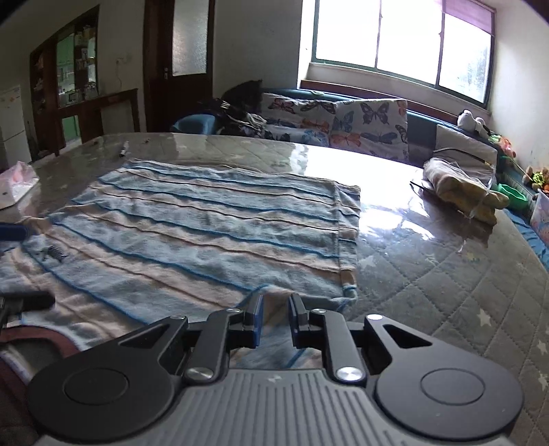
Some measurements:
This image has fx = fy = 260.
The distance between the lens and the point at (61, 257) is 21.2 cm.
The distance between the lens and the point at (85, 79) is 227.6 cm.
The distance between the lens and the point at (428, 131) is 158.5 cm.
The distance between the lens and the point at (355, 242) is 25.5 cm.
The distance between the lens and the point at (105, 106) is 201.9 cm.
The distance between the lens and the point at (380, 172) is 46.0 cm.
